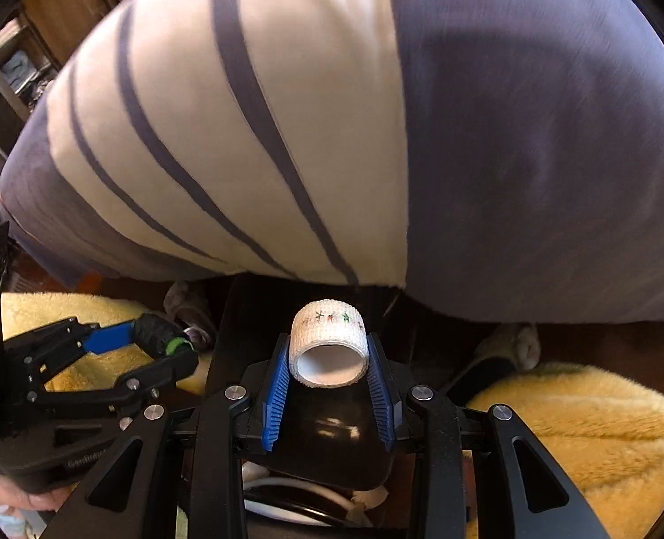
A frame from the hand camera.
### Find a slipper. Give the pixel, then the depth in millimeters. Return JSON.
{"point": [503, 352], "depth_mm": 336}

### camera to the spot at pixel (515, 177) distance pls
(in millimeters) Return JSON.
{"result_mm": 67}

### How far from the spot at pixel (484, 242) is the spot at pixel (127, 101)? (in millimeters) Return JSON.
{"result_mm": 160}

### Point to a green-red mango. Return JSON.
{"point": null}

